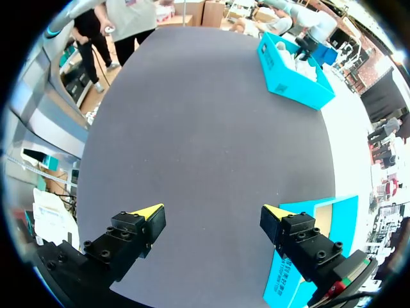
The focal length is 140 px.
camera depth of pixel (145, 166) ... 322 mm
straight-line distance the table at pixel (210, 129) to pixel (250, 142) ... 118 mm
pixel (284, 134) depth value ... 408 mm
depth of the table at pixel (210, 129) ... 374 mm
